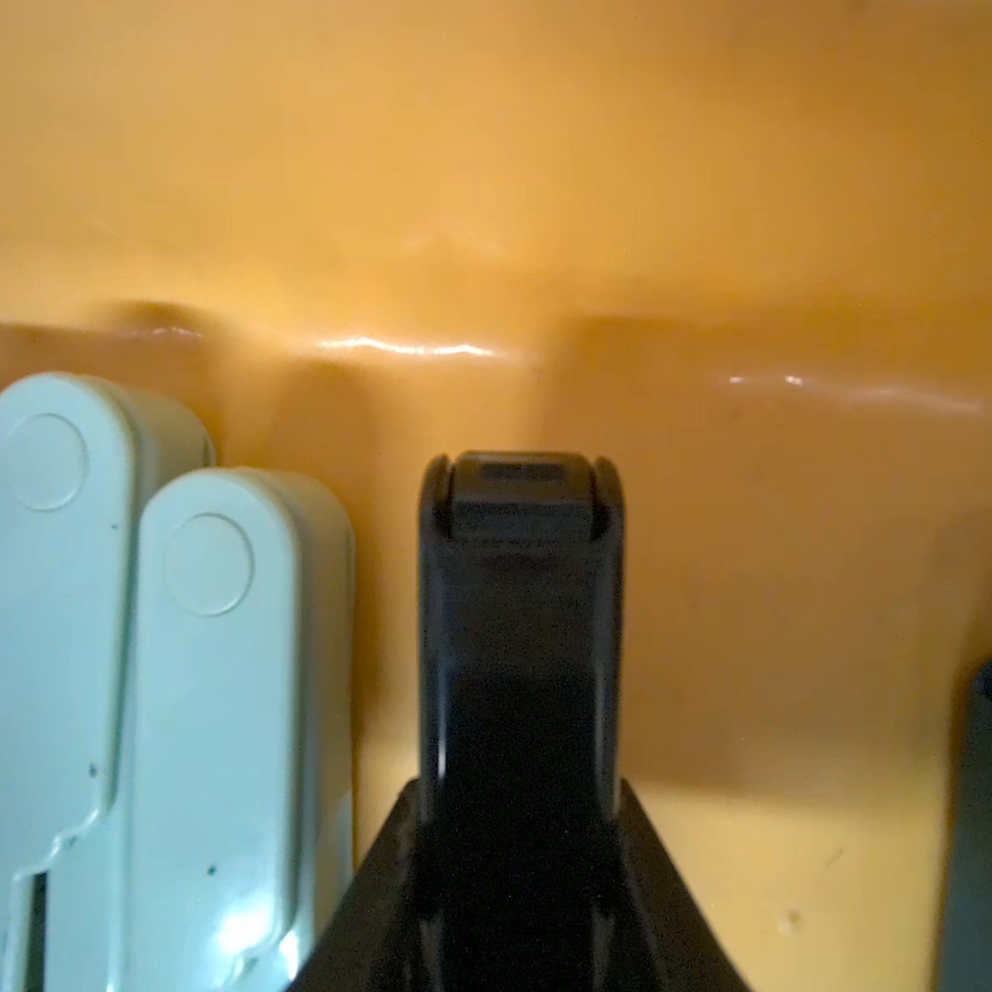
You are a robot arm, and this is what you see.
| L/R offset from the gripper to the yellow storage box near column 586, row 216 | 1.2cm to the right |
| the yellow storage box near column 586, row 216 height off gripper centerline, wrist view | 8.4cm up |
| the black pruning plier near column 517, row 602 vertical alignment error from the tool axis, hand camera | 4.4cm up |
